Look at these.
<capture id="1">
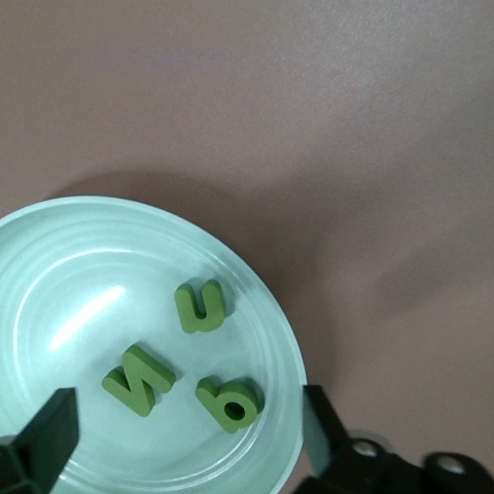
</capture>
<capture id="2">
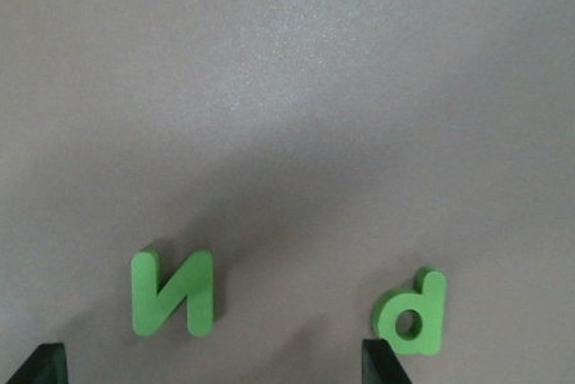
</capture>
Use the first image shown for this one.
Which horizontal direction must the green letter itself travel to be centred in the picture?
Right
